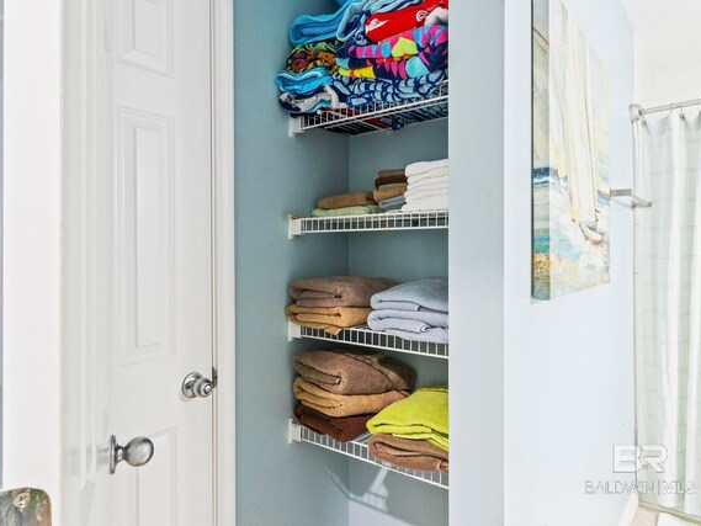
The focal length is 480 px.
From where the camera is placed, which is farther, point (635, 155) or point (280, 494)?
point (635, 155)

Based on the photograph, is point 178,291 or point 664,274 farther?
point 664,274

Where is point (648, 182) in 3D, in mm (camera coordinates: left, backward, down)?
(-1393, -2268, -375)

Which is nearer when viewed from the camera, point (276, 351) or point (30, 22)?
point (30, 22)

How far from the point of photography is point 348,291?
57.6 inches

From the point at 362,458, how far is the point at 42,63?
4.55ft

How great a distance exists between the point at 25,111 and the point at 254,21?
4.41 ft

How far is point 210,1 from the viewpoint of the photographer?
4.43 ft

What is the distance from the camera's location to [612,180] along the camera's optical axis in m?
1.92

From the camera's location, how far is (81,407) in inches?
14.0

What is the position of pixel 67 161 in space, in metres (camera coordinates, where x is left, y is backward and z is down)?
(0.19, -0.32, -0.07)

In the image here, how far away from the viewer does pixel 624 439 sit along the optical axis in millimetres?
2162

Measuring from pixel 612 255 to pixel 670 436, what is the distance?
3.16 feet

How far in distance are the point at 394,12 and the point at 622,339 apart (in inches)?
67.5

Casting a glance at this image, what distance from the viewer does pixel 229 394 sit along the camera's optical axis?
1371 mm

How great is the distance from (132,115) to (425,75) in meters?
0.75

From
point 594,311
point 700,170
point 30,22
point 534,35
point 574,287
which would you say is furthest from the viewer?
point 700,170

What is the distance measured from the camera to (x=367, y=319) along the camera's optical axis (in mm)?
1451

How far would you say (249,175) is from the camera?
1455 mm

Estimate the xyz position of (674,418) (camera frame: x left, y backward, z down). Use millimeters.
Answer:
(-1470, -2205, 705)

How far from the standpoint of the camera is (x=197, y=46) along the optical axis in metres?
1.32

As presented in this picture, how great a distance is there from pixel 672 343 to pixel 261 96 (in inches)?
81.5

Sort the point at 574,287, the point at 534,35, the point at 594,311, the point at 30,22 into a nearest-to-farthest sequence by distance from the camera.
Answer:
the point at 30,22, the point at 534,35, the point at 574,287, the point at 594,311
